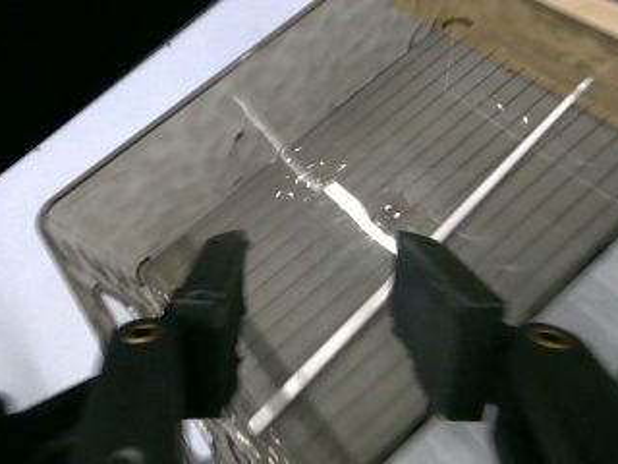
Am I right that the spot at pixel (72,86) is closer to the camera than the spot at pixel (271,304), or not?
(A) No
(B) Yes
(A) No
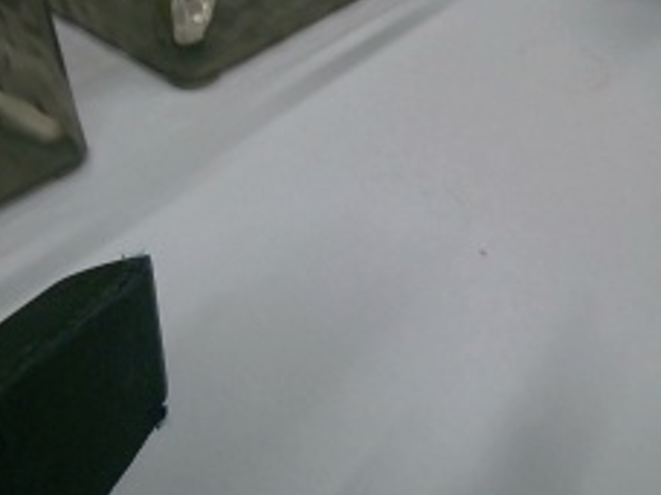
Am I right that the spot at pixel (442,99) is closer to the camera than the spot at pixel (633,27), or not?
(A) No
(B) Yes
(B) Yes
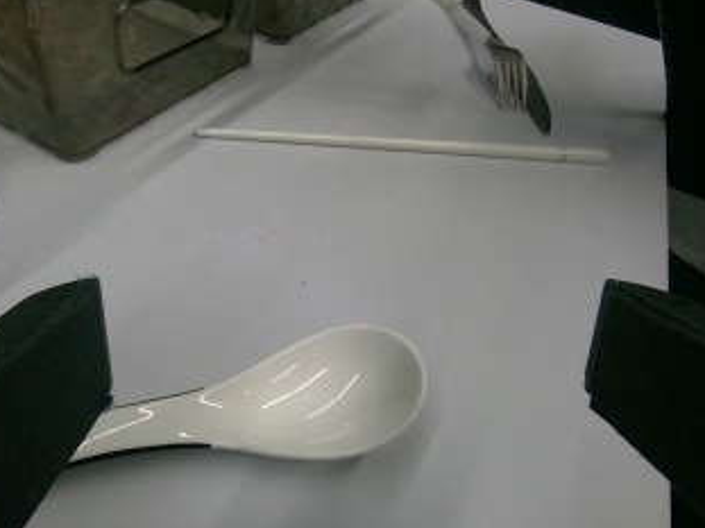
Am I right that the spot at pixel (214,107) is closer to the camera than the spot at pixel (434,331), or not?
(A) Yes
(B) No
(B) No
